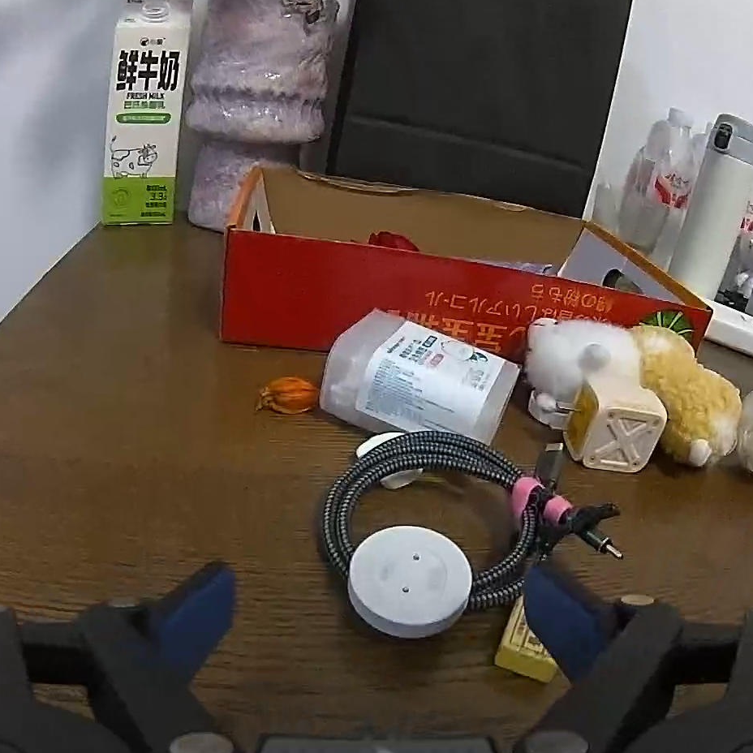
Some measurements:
**To fill a windowsill from end to end, which would you need a smaller number of, the black paper bag @ 478,82 or the white round charger puck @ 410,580?**
The black paper bag.

**Claim one says the white round charger puck is the smaller object; claim two says the black paper bag @ 478,82 is the smaller object. Which is right, claim one or claim two?**
Claim one.

